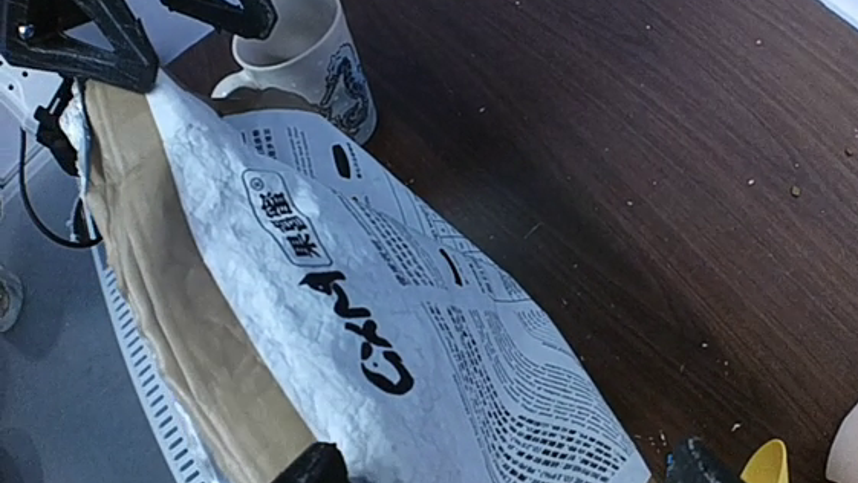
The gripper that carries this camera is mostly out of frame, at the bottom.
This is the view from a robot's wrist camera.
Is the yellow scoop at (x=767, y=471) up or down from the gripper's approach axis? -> down
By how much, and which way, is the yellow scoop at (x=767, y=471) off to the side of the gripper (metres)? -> right by 0.175 m
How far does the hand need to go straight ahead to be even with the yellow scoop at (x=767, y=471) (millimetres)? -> 118 mm
